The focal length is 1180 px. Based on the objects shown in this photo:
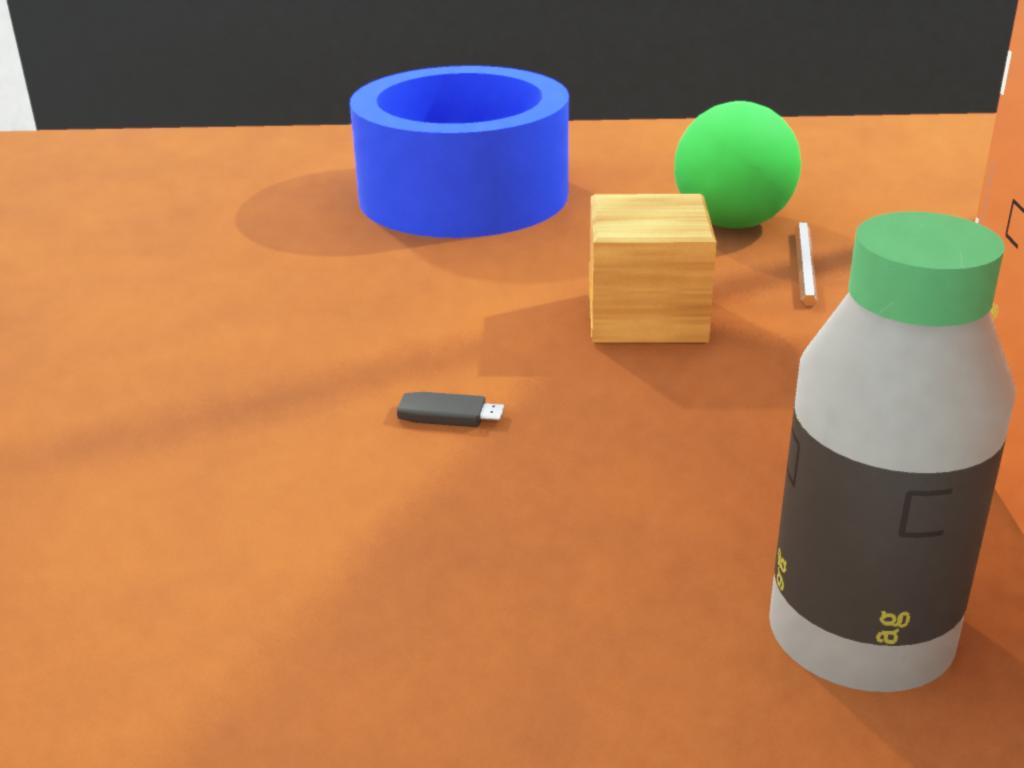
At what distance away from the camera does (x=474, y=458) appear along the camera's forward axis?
37.5 cm

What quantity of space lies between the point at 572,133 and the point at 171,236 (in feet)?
0.742

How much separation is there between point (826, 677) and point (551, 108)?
12.22 inches

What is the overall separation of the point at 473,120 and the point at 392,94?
0.150ft

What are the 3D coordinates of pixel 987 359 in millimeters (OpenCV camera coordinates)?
(100, -5, 250)

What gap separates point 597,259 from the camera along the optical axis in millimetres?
418

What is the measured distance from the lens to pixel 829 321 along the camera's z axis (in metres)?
0.266

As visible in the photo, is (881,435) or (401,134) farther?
(401,134)

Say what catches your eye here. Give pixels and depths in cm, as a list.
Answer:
- bottle (894, 457): 25.2 cm

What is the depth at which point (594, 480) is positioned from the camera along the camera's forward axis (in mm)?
363

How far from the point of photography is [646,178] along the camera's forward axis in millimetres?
581

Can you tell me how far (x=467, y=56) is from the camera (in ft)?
3.260

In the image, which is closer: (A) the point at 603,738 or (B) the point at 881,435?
(B) the point at 881,435

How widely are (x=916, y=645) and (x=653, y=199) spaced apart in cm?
21.5

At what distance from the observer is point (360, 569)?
329mm

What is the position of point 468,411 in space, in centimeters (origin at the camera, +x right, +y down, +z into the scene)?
(-1.4, 0.9, 38.9)

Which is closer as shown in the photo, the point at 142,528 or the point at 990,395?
the point at 990,395

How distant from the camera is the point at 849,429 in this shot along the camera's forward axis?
0.255 m
